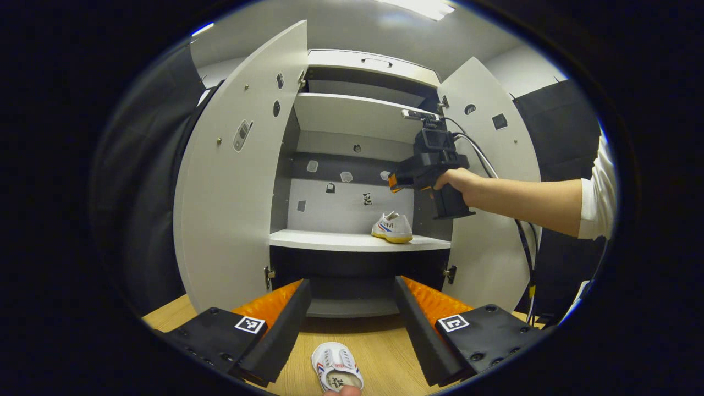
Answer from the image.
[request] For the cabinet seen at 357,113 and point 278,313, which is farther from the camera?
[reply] the cabinet seen at 357,113
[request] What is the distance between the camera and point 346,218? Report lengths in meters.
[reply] approx. 0.668 m
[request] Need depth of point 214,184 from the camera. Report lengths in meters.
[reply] approx. 0.148 m
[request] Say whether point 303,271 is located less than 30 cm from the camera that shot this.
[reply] nope
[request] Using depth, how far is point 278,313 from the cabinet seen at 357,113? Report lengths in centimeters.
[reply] approx. 60.6 cm
